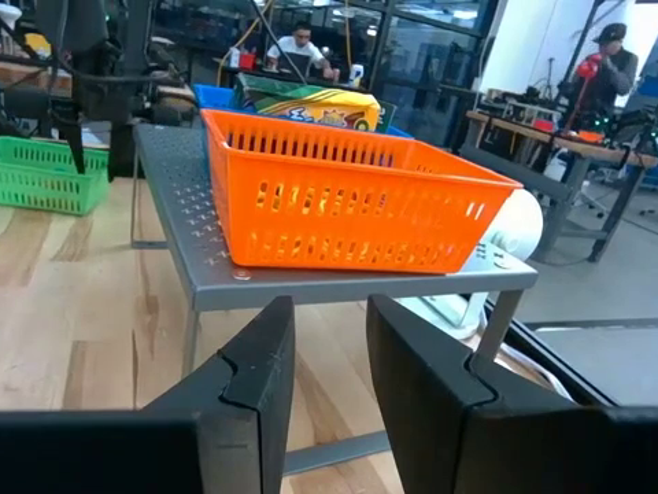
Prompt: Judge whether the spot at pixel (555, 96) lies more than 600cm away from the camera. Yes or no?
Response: no

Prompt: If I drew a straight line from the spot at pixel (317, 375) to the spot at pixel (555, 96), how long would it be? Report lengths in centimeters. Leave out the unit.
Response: 399.1

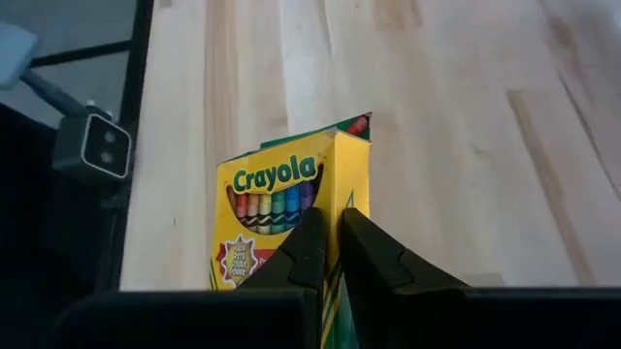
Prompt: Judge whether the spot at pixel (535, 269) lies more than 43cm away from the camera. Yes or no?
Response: no

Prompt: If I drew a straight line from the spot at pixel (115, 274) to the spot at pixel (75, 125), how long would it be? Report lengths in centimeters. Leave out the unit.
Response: 11.9

